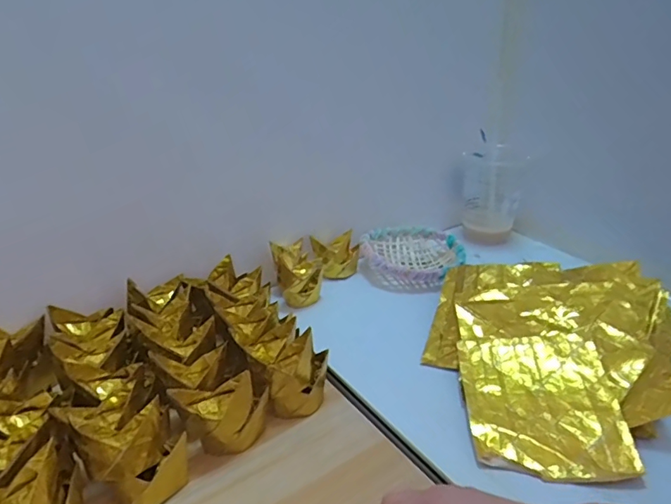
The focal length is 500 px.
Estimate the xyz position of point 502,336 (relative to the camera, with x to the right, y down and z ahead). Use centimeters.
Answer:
(15.1, 7.6, 45.0)

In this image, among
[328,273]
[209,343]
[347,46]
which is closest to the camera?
[209,343]

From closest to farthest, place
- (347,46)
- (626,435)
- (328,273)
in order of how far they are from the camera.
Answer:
(626,435) → (328,273) → (347,46)

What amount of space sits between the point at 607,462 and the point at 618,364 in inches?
3.57

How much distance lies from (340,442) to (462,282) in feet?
0.74

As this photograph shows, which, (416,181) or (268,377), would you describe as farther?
(416,181)

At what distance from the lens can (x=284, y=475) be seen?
37.7cm

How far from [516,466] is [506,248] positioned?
377mm

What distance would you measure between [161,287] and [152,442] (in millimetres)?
194

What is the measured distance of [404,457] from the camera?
1.226 ft

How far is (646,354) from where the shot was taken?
15.96 inches

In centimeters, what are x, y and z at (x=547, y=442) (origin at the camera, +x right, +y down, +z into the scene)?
(15.4, 13.9, 36.2)

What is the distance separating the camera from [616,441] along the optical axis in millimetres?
359

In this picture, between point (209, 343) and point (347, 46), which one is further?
point (347, 46)

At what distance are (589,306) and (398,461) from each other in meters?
0.23

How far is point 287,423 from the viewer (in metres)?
0.41

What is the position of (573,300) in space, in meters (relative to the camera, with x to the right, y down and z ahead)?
(0.218, 0.044, 0.457)

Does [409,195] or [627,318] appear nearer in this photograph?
[627,318]

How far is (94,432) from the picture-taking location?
0.34m

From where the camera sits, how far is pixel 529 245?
0.67 meters

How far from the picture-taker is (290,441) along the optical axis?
0.40 m

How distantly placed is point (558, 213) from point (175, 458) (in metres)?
0.52

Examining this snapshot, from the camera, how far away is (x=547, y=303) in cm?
46.2
